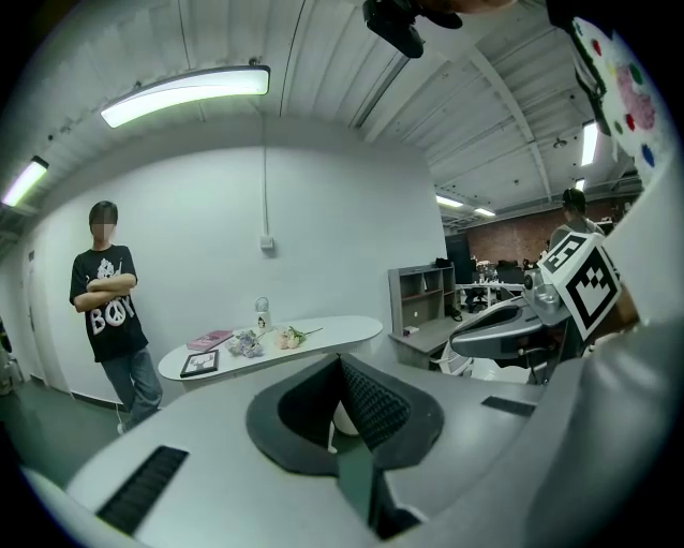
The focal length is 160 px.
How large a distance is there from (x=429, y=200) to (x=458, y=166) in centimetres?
135.7

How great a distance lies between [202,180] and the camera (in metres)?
0.870

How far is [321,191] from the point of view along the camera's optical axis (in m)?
1.199

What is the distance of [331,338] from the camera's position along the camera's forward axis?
0.736 metres

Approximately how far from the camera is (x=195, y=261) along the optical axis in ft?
2.838

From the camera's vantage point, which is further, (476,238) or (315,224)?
(476,238)

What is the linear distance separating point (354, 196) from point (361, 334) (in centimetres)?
110.0

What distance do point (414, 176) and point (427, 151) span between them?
28.40 inches

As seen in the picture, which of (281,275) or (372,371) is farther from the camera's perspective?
(281,275)

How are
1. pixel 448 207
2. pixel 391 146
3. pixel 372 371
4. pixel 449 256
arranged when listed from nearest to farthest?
pixel 372 371
pixel 391 146
pixel 449 256
pixel 448 207

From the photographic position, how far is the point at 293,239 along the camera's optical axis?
111.6 centimetres

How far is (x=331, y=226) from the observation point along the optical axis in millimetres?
1220

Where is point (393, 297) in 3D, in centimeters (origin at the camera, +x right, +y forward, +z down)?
(45.2, 135.8, 20.5)

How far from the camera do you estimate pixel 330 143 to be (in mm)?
1249

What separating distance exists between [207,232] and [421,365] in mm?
1854

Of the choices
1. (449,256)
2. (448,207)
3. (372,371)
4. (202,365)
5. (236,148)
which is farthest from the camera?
(448,207)

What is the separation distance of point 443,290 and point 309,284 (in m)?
1.319

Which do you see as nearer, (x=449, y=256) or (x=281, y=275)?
(x=281, y=275)

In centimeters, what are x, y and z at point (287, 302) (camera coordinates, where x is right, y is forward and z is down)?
(-38.0, 108.9, 20.4)

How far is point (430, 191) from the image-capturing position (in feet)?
5.503

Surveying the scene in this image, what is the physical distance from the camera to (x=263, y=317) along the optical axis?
34.33 inches

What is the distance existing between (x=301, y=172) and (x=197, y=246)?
94.9 cm

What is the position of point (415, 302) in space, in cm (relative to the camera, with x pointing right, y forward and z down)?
(72.6, 150.3, 28.6)
